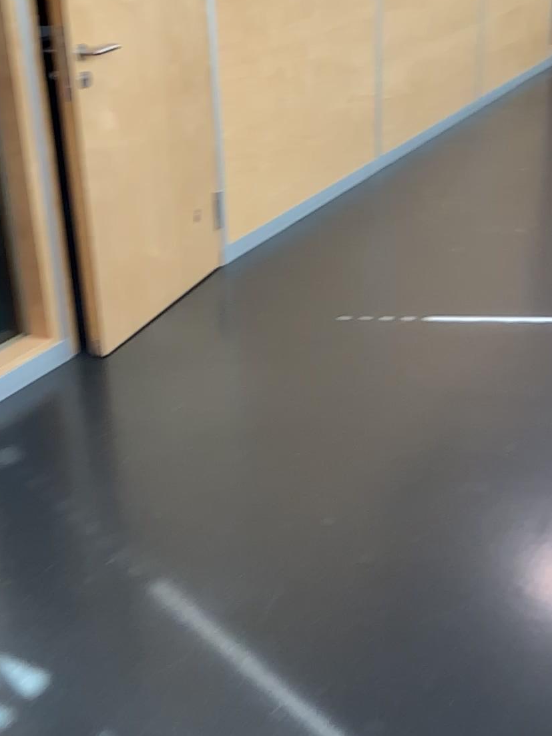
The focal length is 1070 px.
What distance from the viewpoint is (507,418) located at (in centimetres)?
323

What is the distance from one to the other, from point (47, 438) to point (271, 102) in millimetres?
2152

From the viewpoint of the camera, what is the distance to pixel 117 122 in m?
3.66

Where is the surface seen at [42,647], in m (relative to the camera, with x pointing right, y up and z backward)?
(-0.51, -0.61, -2.35)

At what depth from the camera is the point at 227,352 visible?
371 centimetres

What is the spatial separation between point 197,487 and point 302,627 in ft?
2.15

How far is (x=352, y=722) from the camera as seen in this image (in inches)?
83.5

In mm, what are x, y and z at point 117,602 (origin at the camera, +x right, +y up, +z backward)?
(-368, -542, -2488)

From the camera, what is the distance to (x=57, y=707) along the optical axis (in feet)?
7.17

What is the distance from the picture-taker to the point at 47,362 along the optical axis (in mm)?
3635

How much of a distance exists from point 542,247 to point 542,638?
255cm

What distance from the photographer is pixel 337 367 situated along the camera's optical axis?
3570 mm

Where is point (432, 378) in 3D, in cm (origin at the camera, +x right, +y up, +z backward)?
(51, -3, -348)

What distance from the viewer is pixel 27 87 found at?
3340 millimetres

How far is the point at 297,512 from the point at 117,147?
157 centimetres

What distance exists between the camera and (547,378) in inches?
136
